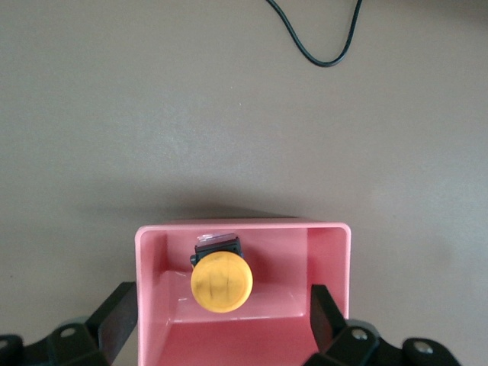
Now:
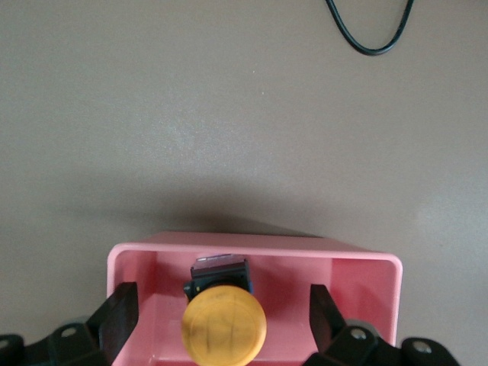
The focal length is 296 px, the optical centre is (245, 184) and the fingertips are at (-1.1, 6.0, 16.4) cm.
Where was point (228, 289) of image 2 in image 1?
[223, 253]
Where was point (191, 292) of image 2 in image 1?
[196, 261]
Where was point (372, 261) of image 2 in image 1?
[331, 229]
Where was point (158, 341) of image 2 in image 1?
[172, 308]
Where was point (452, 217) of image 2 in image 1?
[401, 193]
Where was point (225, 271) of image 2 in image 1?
[221, 246]
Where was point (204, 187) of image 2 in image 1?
[199, 183]
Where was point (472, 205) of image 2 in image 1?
[417, 181]
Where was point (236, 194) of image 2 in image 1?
[225, 186]
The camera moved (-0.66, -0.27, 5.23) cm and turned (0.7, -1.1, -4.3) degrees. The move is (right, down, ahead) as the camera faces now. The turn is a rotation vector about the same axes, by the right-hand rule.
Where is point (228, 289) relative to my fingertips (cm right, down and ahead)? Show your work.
Match in image 1: (223, 253)
Lens distortion: small
Without the rotation = (223, 253) rotated by (-0.7, 1.1, 4.3) degrees = (223, 255)
Shift in y = 255 − 289 = -34 px
Pixels from centre = 255 − 184 = 71 px
Depth = (focal length × move down − pixels from centre × move ahead) ÷ shift = (296 × (-0.27) − 71 × 5.23) ÷ (-34) = (-79.92 − 371.33) ÷ (-34) = -451.25 ÷ (-34) = 13.3 cm
Right of the camera = (x − centre x) × depth ÷ focal length = (228 − 245) × 13.3 ÷ 296 = -0.8 cm
Down from the camera = (y − centre y) × depth ÷ focal length = (289 − 184) × 13.3 ÷ 296 = 4.7 cm
Offset = (right, down, depth) − fingertips = (-0.8, 4.7, 13.3) − (-1.1, 6.0, 16.4) = (0.3, -1.3, -3.1) cm
Between the fingers? maybe
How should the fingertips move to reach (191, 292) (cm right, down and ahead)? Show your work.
Match in image 1: (196, 261)
Lens distortion: small
Without the rotation = (196, 261) rotated by (-0.7, 1.1, 4.3) degrees = (196, 261)
Shift in y = 261 − 292 = -31 px
Pixels from centre = 261 − 184 = 77 px
Depth = (focal length × move down − pixels from centre × move ahead) ÷ shift = (296 × (-0.27) − 77 × 5.23) ÷ (-31) = (-79.92 − 402.71) ÷ (-31) = -482.63 ÷ (-31) = 15.6 cm
Right of the camera = (x − centre x) × depth ÷ focal length = (191 − 245) × 15.6 ÷ 296 = -2.8 cm
Down from the camera = (y − centre y) × depth ÷ focal length = (292 − 184) × 15.6 ÷ 296 = 5.7 cm
Offset = (right, down, depth) − fingertips = (-2.8, 5.7, 15.6) − (-1.1, 6.0, 16.4) = (-1.7, -0.3, -0.8) cm
Between the fingers? yes
